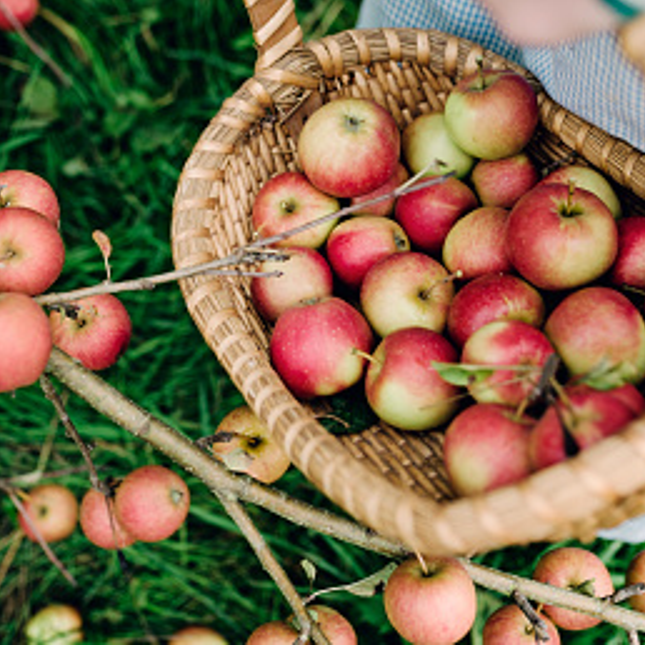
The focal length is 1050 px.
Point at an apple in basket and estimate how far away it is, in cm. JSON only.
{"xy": [561, 236], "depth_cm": 62.9}
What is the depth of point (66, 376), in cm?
64.6
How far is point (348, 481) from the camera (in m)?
0.556
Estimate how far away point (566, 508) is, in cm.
49.2
